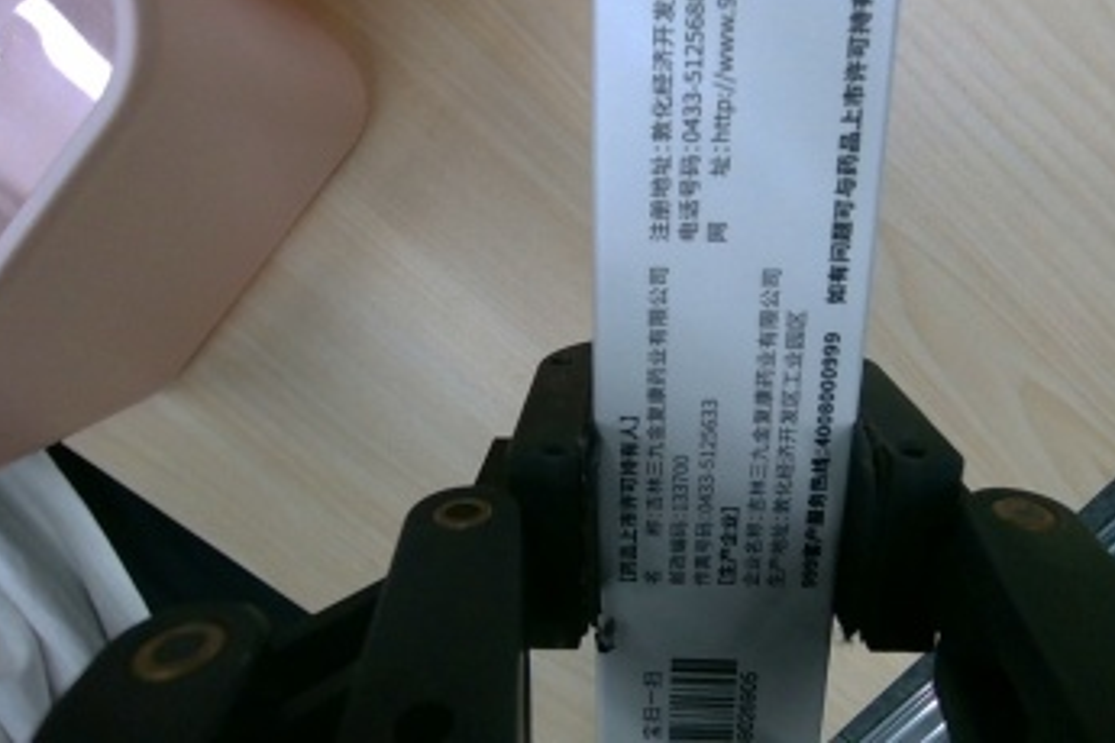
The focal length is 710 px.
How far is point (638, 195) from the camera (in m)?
0.062
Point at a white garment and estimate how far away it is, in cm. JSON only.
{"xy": [50, 602], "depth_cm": 31.5}
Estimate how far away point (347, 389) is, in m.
0.257
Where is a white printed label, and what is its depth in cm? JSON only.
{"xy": [741, 53], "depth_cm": 5.8}
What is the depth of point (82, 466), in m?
0.334
